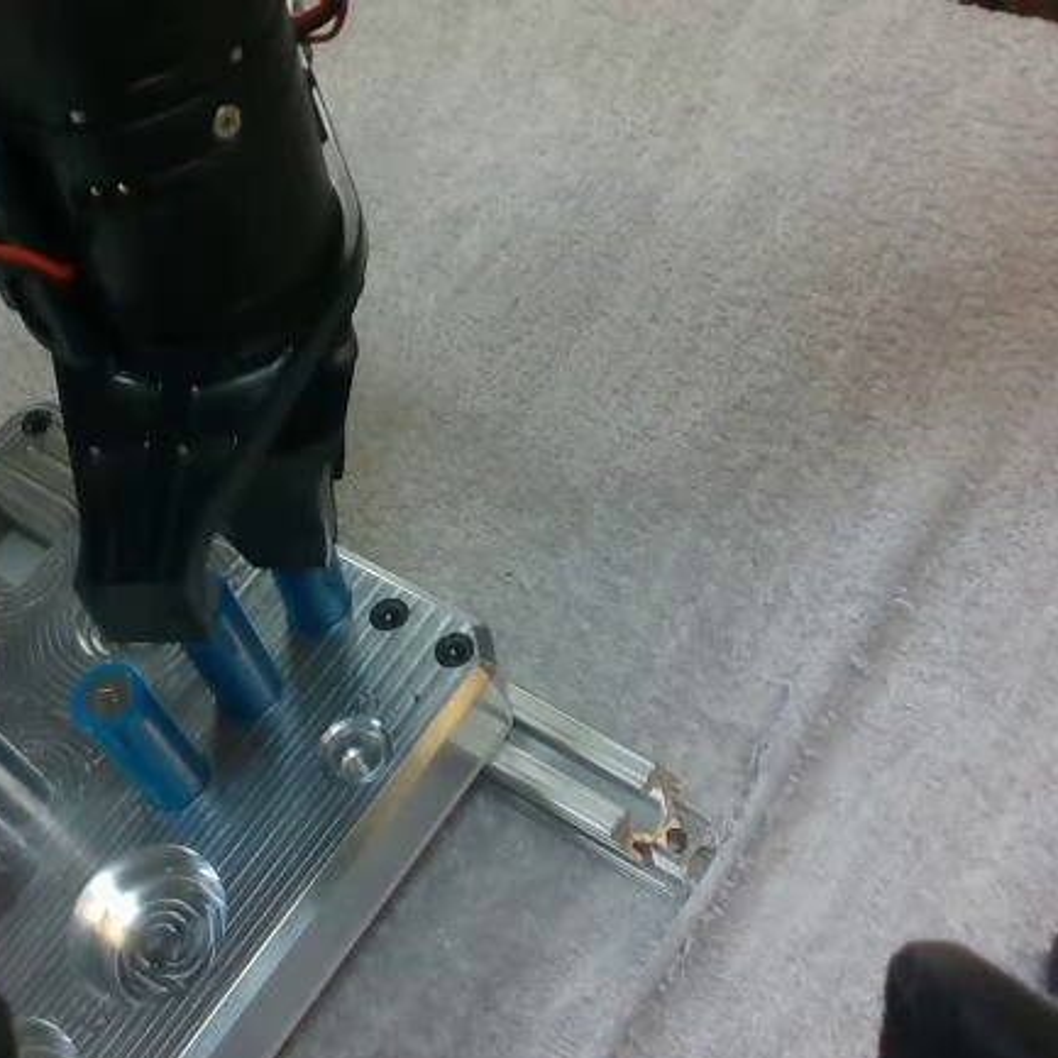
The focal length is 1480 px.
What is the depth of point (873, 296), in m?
0.488
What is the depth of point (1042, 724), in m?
0.402
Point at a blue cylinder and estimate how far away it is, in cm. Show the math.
Pixel: (118, 707)
Opposite edges: (114, 759), (165, 713)
Size in the image = sqrt((165 - 114)^2 + (759 - 713)^2) = 69 px
Physical size ≈ 1.6 cm
Distance from the camera = focal length * physical size / size in the image = 1480 * 1.6 / 69 = 34.3 cm
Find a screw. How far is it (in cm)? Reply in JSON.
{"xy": [389, 612], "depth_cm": 39.8}
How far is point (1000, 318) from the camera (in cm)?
47.1
